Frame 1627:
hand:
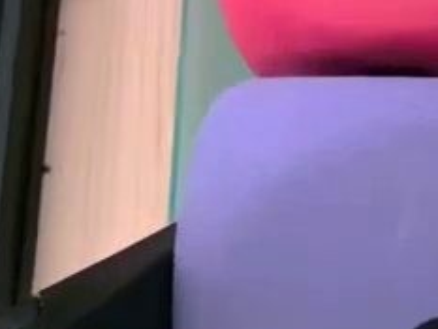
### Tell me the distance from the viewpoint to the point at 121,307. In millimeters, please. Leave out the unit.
84

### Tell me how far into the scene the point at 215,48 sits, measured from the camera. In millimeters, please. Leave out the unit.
211

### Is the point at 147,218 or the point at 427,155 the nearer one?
point at 427,155

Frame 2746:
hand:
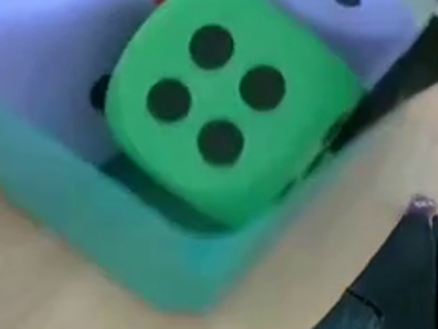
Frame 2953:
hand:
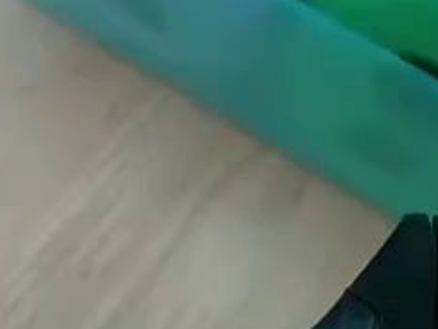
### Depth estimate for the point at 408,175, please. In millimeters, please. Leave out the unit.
122

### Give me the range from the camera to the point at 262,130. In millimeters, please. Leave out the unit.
148

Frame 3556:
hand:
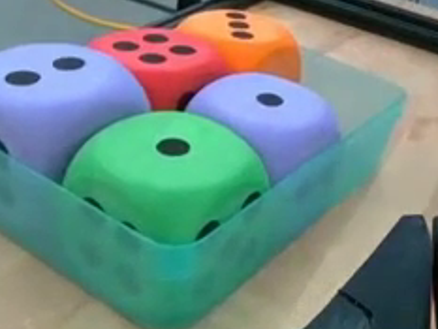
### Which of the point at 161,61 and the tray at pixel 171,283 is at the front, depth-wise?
tray at pixel 171,283

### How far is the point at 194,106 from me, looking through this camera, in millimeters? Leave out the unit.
369

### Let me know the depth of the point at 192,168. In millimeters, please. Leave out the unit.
313

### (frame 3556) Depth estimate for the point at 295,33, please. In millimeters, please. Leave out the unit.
693

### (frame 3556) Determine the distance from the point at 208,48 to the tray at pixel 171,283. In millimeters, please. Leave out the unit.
180

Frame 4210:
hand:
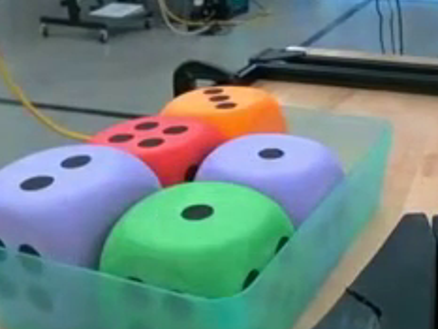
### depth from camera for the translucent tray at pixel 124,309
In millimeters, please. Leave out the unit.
320

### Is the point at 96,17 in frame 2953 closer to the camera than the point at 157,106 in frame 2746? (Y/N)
Y

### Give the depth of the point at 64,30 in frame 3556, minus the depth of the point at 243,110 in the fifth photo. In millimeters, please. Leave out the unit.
2187

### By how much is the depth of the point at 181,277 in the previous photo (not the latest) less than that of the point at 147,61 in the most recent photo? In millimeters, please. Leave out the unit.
3602

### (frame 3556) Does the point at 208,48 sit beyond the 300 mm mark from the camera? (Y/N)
Y

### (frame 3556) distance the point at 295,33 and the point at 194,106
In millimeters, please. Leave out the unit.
359

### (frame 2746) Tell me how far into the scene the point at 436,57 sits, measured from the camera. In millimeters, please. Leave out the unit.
218

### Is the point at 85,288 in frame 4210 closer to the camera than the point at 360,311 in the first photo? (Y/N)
N

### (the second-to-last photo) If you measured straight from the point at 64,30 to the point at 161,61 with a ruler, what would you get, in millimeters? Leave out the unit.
2368

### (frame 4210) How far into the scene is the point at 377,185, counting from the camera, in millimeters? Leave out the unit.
454

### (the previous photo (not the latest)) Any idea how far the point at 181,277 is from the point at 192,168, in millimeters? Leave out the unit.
52

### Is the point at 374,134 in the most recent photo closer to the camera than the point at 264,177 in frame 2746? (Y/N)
N

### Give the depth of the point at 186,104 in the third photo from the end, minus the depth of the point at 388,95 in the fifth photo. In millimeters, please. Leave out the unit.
-567

